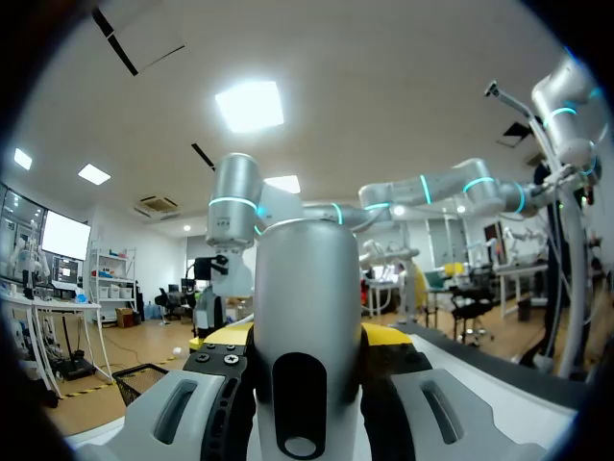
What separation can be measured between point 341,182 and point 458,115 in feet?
7.505

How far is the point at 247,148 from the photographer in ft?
7.894

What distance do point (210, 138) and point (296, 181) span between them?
5.389 ft

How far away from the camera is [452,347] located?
1.192ft

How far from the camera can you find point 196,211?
4.070 m

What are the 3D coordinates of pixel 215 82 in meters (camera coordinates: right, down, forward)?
(-0.834, -1.355, 1.352)

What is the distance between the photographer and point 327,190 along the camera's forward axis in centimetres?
377.6

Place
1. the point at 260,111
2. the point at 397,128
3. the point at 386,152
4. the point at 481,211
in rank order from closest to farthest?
the point at 481,211 → the point at 260,111 → the point at 397,128 → the point at 386,152

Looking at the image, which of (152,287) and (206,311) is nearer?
(206,311)

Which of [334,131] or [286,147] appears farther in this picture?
[286,147]

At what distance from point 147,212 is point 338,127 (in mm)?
4352

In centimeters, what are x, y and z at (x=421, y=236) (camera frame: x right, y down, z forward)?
(307.6, 13.3, 488.1)

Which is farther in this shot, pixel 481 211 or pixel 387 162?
pixel 387 162

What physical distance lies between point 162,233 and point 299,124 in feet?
15.608

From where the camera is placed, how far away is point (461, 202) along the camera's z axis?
4.110 metres

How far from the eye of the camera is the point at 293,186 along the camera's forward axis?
11.463 feet

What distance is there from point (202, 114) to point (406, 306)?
120.85 inches

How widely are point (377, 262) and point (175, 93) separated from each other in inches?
97.03

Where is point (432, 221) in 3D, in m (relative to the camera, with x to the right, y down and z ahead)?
(3.418, -0.265, 4.792)

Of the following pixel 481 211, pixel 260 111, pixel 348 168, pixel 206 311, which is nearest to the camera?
pixel 206 311

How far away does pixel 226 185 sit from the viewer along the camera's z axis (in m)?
0.359

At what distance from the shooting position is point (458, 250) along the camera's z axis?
3.969 meters

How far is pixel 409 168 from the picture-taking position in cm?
301.2
